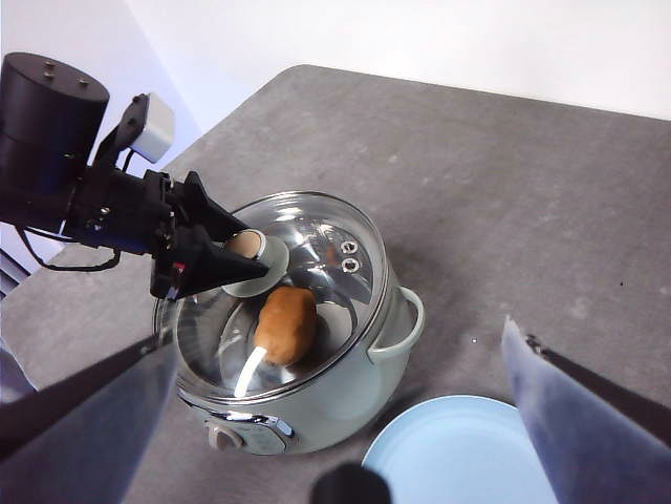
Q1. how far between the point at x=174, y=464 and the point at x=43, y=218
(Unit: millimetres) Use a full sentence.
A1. Between the point at x=174, y=464 and the point at x=43, y=218, the distance is 322 millimeters.

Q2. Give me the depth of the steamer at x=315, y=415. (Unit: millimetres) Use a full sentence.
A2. The camera sees the steamer at x=315, y=415 at a depth of 415 millimeters.

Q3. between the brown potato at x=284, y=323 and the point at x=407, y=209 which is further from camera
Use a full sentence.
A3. In this photo, of the brown potato at x=284, y=323 and the point at x=407, y=209, the more distant one is the point at x=407, y=209.

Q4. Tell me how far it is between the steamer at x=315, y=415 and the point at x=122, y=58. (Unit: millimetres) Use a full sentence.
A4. The actual distance between the steamer at x=315, y=415 and the point at x=122, y=58 is close to 1313 millimeters.

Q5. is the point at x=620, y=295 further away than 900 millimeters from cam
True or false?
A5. False

